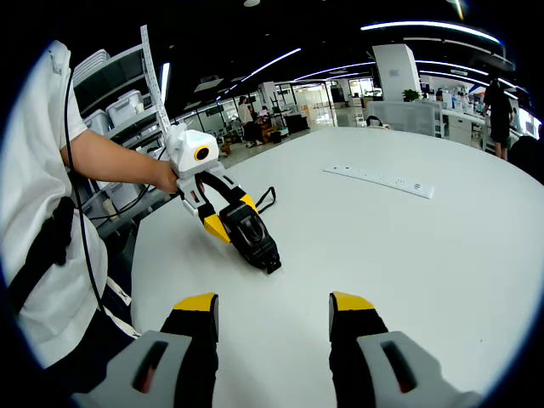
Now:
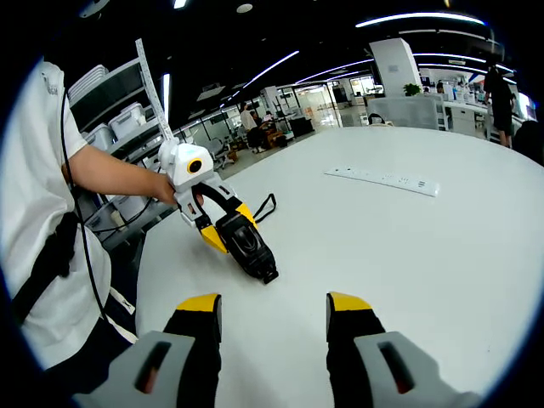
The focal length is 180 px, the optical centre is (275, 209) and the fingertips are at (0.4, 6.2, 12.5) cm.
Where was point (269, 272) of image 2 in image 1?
[272, 262]
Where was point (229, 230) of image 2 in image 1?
[235, 219]
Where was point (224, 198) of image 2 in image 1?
[228, 188]
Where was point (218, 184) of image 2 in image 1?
[222, 174]
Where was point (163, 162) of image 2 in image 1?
[169, 147]
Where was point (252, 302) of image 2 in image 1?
[254, 293]
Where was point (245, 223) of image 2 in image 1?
[251, 212]
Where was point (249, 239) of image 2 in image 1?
[255, 228]
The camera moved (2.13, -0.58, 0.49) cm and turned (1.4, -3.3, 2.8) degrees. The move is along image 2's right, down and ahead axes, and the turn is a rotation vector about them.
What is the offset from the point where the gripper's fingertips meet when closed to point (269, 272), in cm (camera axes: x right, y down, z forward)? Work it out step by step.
In image 1: (272, 262)
Lens distortion: small
With the camera's turn undone = (272, 262) rotated by (-1.4, 3.3, -2.8) degrees = (285, 267)
Parallax in x = 285 − 269 = 16 px
Pixels from centre = 285 − 275 = 10 px
Depth = (focal length × move right − pixels from centre × move ahead) / parallax = (180 × 2.13 − 10 × 0.49) / 16 = (383.4 − 4.9) / 16 = 378.5 / 16 = 23.7 cm
Right of the camera ≈ -0.9 cm
Down from the camera ≈ 8.6 cm
Offset = (right, down, depth) − fingertips = (-0.9, 8.6, 23.7) − (0.4, 6.2, 12.5) = (-1.3, 2.4, 11.2) cm
Between the fingers? no
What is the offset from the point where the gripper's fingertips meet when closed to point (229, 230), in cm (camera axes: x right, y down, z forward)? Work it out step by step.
In image 1: (235, 219)
Lens distortion: too large to triangulate
Estimated depth ≈ 22.8 cm
Right of the camera ≈ -6.1 cm
Down from the camera ≈ 2.7 cm
Offset = (right, down, depth) − fingertips = (-6.1, 2.7, 22.8) − (0.4, 6.2, 12.5) = (-6.5, -3.5, 10.3) cm
Between the fingers? no
